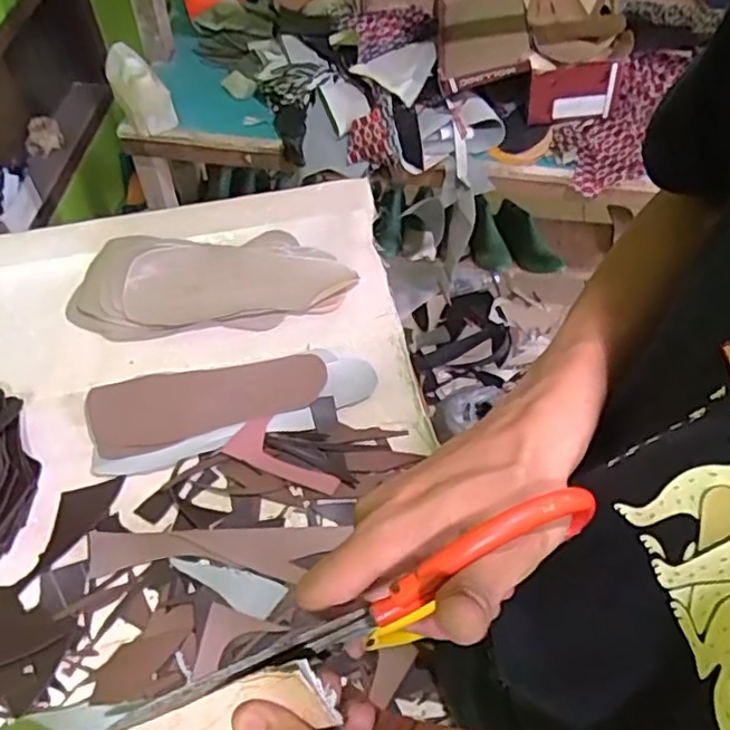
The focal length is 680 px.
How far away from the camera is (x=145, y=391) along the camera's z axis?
0.726 meters

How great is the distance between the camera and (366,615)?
27.8cm

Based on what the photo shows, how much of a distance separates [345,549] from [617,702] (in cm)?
14.2

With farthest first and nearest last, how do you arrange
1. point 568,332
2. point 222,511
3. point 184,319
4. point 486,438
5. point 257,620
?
1. point 184,319
2. point 222,511
3. point 257,620
4. point 568,332
5. point 486,438

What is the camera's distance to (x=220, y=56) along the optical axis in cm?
120.0

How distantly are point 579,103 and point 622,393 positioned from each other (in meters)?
0.889

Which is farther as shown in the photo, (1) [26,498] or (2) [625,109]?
(2) [625,109]

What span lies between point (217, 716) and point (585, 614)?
175 mm

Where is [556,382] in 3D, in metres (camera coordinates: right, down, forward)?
(0.095, 0.009, 0.338)

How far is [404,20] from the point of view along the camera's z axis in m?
1.108

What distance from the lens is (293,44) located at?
113.5 centimetres

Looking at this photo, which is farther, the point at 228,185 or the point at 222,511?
the point at 228,185

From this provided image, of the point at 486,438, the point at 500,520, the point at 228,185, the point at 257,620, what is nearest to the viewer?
the point at 500,520

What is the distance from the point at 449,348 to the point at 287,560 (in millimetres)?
1014

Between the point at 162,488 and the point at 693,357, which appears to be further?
the point at 162,488

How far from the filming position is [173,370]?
743 millimetres

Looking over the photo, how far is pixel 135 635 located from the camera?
1.977 feet

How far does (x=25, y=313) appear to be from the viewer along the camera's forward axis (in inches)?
30.97

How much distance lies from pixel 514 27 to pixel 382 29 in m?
0.212

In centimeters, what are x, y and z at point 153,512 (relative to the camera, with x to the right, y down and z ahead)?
(-20.7, 14.5, 66.5)

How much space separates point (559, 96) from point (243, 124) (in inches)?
19.79

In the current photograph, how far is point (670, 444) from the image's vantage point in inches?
10.64

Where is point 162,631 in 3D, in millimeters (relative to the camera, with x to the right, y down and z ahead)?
(-180, 236, 603)
